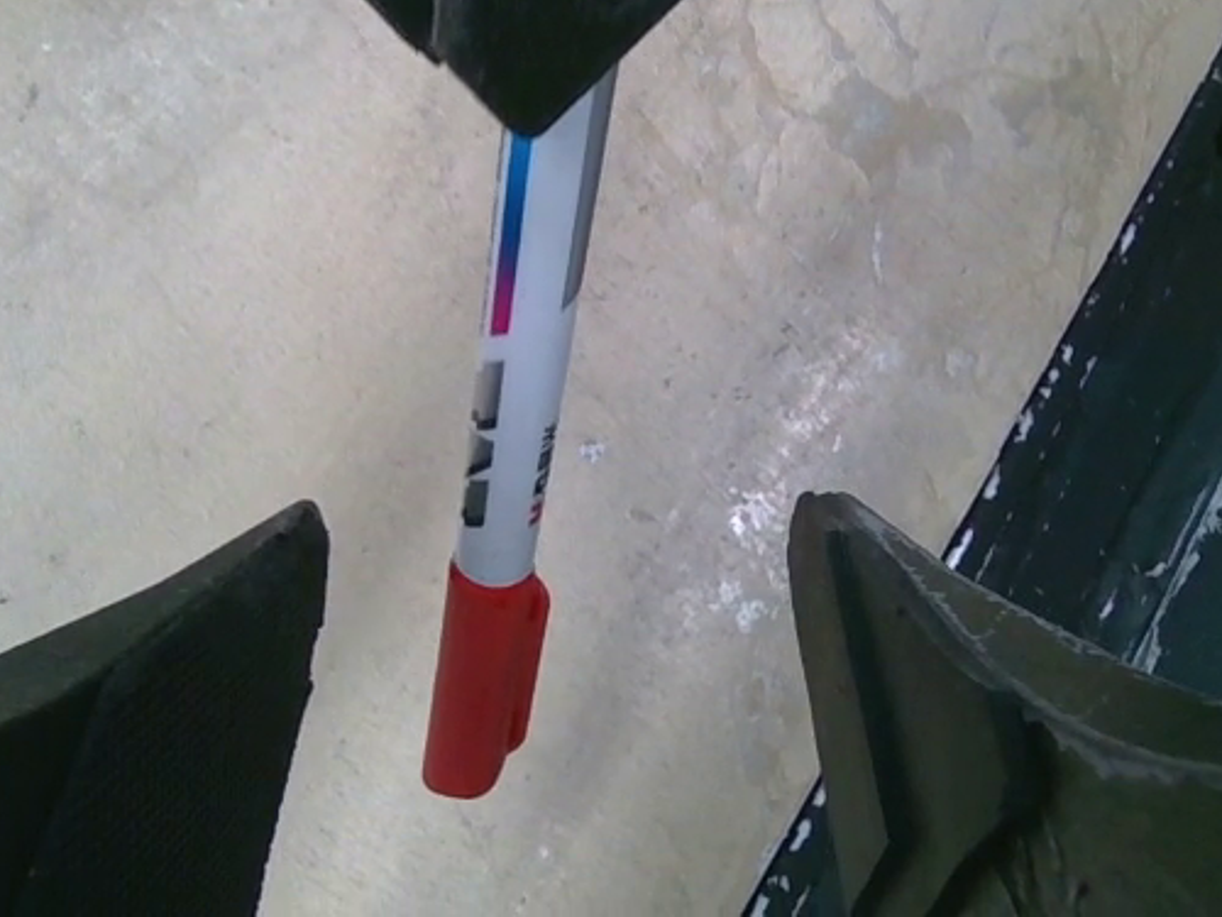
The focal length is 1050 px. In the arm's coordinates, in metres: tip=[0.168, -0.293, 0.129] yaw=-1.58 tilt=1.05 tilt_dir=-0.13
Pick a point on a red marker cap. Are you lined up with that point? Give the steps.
Red marker cap: pixel (504, 622)
Spot straight below the gripper: (495, 524)
Offset right in the picture ~ -0.013 m
Offset up in the picture ~ -0.013 m
Picture right, in the arm's axes = (cos(yaw), sin(yaw)) = (cos(-1.58), sin(-1.58)) = (-0.009, -1.000)
Picture up, in the arm's axes = (-sin(yaw), cos(yaw)) = (1.000, -0.009)
Move = offset right * picture right + offset up * picture up = -0.013 * (-0.009, -1.000) + (-0.013) * (1.000, -0.009) = (-0.013, 0.013) m
Goal = tip + move = (0.168, -0.293) + (-0.013, 0.013) = (0.155, -0.280) m
Distance to move = sqrt((-0.013)**2 + 0.013**2) = 0.018 m
Lined up (within 0.02 m)? 0.018 < 0.02, so yes
